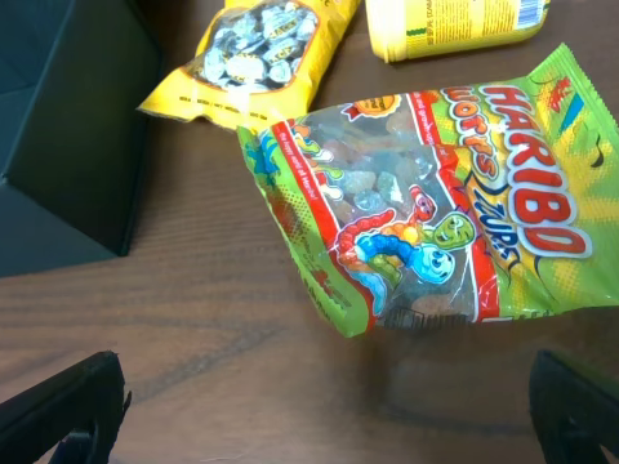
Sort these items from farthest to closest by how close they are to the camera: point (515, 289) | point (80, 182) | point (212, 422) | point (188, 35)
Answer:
point (188, 35), point (80, 182), point (212, 422), point (515, 289)

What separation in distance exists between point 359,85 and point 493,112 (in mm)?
91

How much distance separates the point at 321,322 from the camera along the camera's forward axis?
192 mm

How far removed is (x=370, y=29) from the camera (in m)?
0.233

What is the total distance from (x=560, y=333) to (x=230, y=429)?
0.468ft

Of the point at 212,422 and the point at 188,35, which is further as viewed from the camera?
the point at 188,35

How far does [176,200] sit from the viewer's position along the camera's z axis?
25.0cm

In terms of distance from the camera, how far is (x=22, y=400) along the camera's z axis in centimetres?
7.3

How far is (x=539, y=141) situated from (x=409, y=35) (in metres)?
0.092

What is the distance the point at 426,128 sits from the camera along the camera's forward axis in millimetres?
194

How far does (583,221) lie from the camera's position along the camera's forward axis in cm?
16.1

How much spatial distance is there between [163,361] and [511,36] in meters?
0.249

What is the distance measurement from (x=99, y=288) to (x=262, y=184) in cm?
11.5

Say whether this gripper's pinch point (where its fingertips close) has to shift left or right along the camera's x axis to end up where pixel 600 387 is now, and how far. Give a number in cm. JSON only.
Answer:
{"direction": "right", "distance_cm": 4.9}

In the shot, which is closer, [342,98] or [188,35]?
[342,98]

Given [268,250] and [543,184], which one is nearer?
[543,184]

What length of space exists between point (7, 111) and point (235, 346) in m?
0.295

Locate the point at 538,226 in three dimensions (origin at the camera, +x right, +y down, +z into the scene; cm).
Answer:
(9.2, -0.2, 16.5)

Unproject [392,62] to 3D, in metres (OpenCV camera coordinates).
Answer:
(0.049, -0.100, 0.244)

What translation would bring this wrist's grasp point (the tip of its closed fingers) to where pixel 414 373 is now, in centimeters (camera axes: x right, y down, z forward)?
(4.1, 2.4, 7.7)

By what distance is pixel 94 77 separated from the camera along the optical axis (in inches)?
9.39

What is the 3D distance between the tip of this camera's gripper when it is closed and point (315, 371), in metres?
0.092

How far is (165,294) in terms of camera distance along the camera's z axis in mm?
220

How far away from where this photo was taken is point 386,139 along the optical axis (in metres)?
0.196

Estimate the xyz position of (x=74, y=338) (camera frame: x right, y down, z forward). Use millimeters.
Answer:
(-124, 56, 222)

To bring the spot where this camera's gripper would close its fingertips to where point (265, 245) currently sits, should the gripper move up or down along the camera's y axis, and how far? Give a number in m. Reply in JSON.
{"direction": "up", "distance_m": 0.027}

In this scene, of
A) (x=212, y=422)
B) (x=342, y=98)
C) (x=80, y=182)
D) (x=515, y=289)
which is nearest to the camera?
(x=515, y=289)
